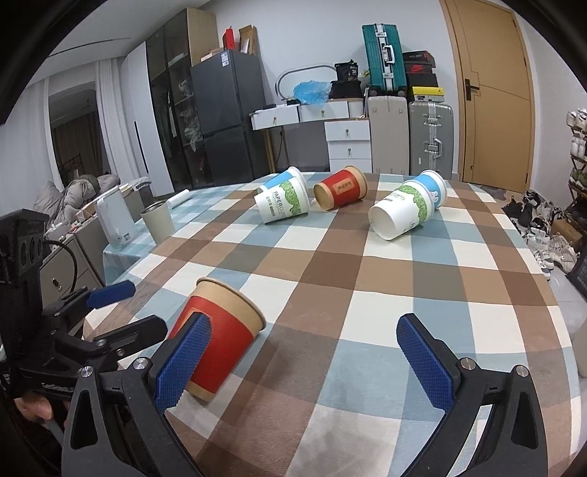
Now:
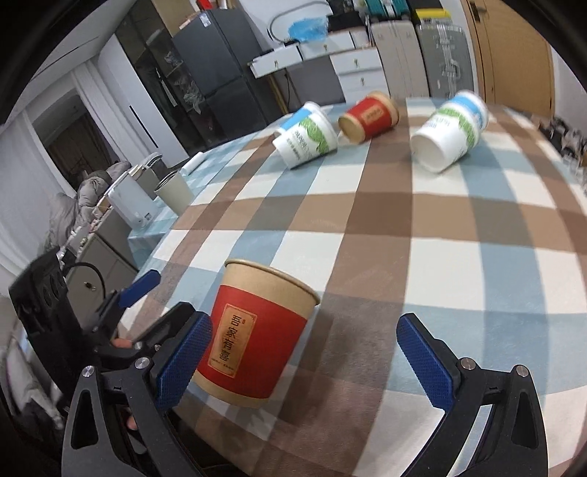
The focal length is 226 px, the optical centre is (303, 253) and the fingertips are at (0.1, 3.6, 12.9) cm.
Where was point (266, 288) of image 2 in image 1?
[229, 303]
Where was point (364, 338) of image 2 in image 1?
[302, 361]
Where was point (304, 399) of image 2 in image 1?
[246, 405]
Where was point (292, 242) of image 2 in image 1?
[254, 283]
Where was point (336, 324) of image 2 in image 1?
[280, 349]
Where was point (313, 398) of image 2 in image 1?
[253, 405]
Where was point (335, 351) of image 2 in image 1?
[277, 369]
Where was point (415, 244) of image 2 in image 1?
[356, 295]
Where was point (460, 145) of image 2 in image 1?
[411, 218]
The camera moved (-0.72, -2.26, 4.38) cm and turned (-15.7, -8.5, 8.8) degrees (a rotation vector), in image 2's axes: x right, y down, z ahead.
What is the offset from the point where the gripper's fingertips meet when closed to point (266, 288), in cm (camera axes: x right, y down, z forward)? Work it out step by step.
Match in image 1: (229, 303)
Lens distortion: too large to triangulate
Depth ~ 12.6 cm
Right of the camera = (x - centre x) * depth / focal length = (266 - 303) * 12.6 / 226 = -2.1 cm
Down from the camera = (y - centre y) * depth / focal length = (288 - 253) * 12.6 / 226 = 2.0 cm
From the fingertips = (right, down, depth) - fingertips = (-2.1, 2.0, 12.6) - (0.1, 3.6, 12.9) = (-2.2, -1.6, -0.3) cm
Would the fingertips close on that exact spot? maybe
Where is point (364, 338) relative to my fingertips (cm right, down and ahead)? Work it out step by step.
Match in image 1: (302, 361)
Lens distortion: too large to triangulate
Depth ~ 15.3 cm
Right of the camera ~ 4.5 cm
Down from the camera ~ 6.2 cm
From the fingertips = (right, down, depth) - fingertips = (4.5, 6.2, 15.3) - (0.1, 3.6, 12.9) = (4.4, 2.6, 2.4) cm
Would the fingertips close on that exact spot? no
